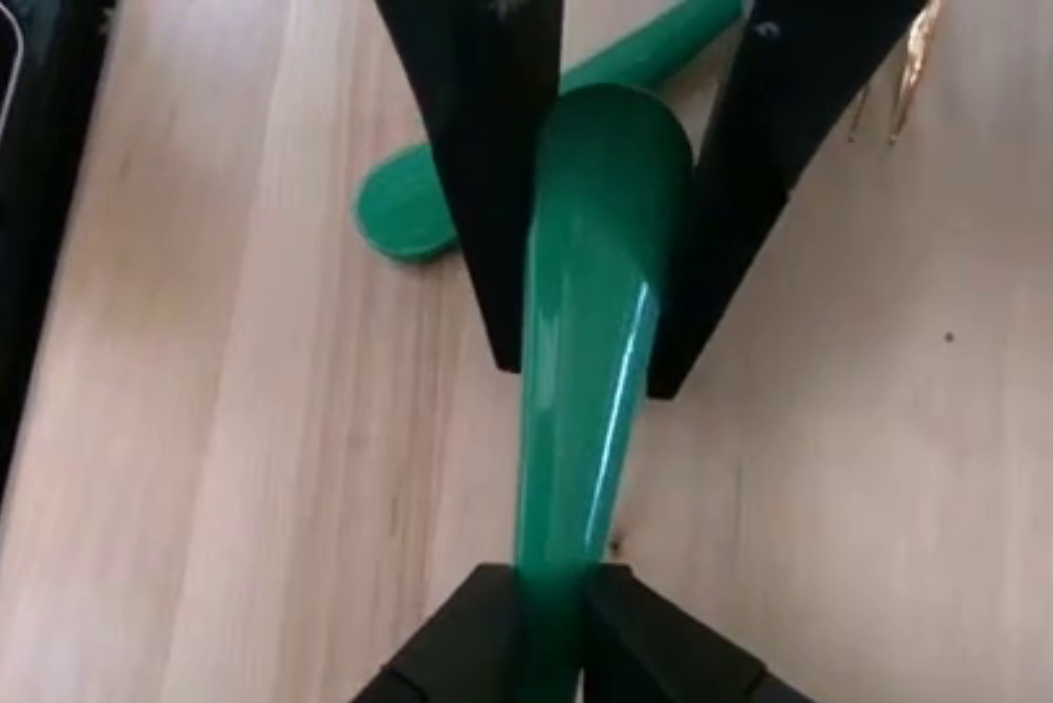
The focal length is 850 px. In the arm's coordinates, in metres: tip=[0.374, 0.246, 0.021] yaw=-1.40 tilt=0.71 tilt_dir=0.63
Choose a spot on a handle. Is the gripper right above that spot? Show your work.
Handle: pixel (548, 520)
Where the gripper would land: (586, 620)
Offset right in the picture ≈ 0.003 m
Offset up in the picture ≈ 0.009 m
Picture right, in the arm's axes = (cos(yaw), sin(yaw)) = (cos(-1.40), sin(-1.40)) = (0.170, -0.985)
Picture up, in the arm's axes = (-sin(yaw), cos(yaw)) = (0.985, 0.170)
Move = offset right · picture right + offset up · picture up = 0.003 · (0.170, -0.985) + 0.009 · (0.985, 0.170) = (0.009, -0.001) m
Target = tip + move = (0.374, 0.246) + (0.009, -0.001) = (0.383, 0.245) m
Distance to move = √(0.009² + (-0.001)²) = 0.009 m
Lined up (within 0.02 m)? 0.009 < 0.02, so yes
